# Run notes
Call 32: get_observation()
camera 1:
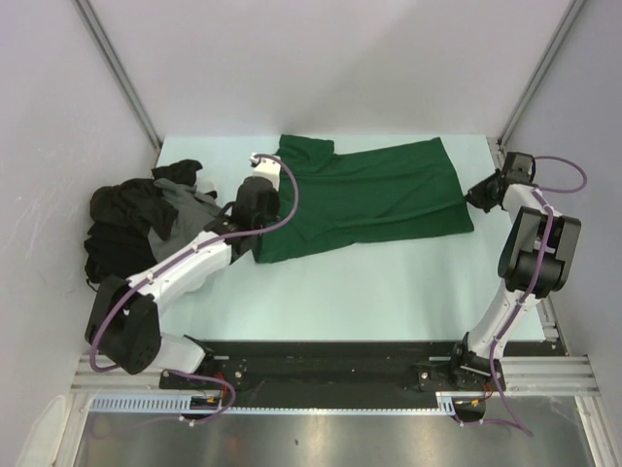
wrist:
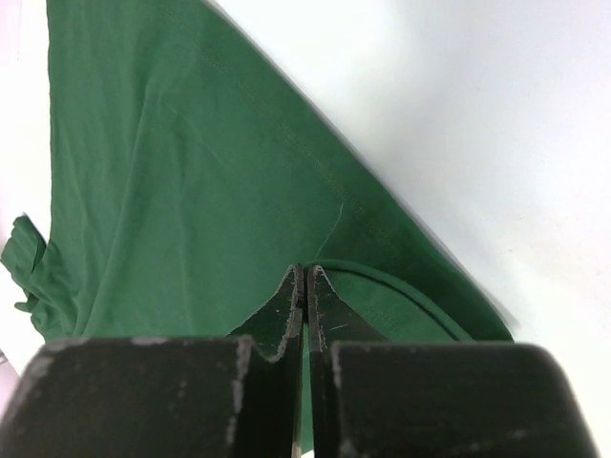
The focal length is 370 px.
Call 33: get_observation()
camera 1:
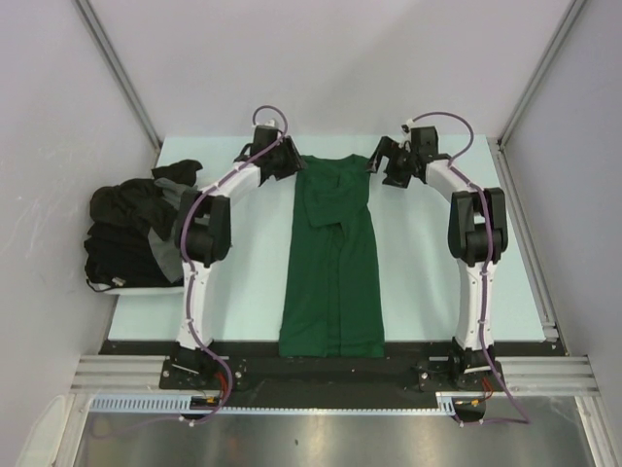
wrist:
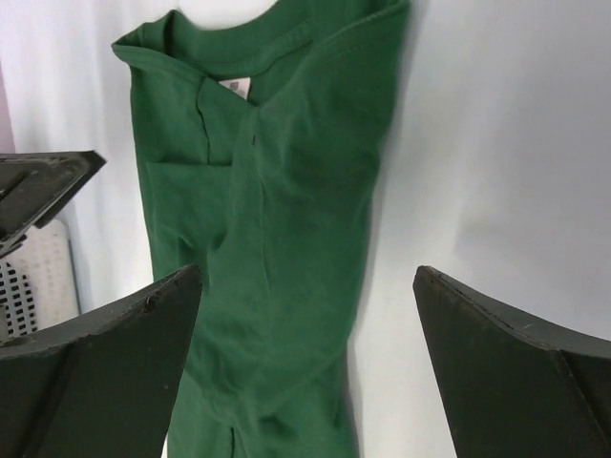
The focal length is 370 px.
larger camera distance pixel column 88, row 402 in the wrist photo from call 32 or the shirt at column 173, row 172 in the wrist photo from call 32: shirt at column 173, row 172 in the wrist photo from call 32
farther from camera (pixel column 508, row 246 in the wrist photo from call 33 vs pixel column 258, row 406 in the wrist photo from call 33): pixel column 258, row 406 in the wrist photo from call 33
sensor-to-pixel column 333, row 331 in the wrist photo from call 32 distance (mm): 83
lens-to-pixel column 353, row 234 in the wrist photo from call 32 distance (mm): 197
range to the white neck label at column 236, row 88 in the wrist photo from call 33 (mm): 249
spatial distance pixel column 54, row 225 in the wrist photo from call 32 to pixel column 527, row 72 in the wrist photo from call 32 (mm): 453
